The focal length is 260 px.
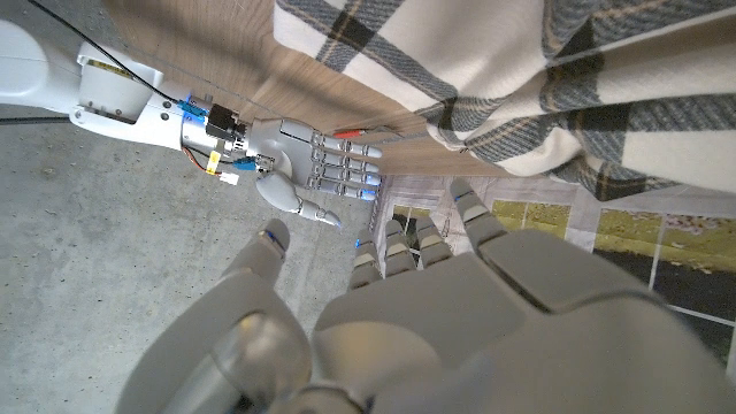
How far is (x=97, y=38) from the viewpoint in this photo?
0.594 metres

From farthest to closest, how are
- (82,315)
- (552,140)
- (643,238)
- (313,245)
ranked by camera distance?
(313,245) > (82,315) > (643,238) > (552,140)

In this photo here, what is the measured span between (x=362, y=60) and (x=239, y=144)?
0.643ft

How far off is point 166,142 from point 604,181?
1.721 ft

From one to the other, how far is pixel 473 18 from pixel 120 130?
401mm

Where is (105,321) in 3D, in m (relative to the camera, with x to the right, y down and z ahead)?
(-0.666, 0.258, 0.662)

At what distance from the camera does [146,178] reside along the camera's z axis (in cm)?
67.4

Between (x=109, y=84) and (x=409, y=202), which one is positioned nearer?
(x=109, y=84)

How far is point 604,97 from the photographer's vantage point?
7.63 inches

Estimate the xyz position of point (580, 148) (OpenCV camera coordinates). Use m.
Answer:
(0.270, -0.073, 0.317)

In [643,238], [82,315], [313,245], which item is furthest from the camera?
[313,245]

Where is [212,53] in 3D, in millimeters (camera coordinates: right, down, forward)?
(-233, -228, 397)

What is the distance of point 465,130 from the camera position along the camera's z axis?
304mm

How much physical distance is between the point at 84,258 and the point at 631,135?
3.299ft

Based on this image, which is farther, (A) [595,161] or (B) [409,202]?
(B) [409,202]

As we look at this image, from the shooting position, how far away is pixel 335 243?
3.296 ft

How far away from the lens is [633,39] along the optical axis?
0.178 m

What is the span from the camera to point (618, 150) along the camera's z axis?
217 millimetres

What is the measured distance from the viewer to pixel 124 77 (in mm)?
291

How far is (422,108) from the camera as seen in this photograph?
37.4cm

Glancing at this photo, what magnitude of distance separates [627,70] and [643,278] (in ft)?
1.230

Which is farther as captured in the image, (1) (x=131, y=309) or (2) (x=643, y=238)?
(1) (x=131, y=309)

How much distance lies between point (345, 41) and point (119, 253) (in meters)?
0.772
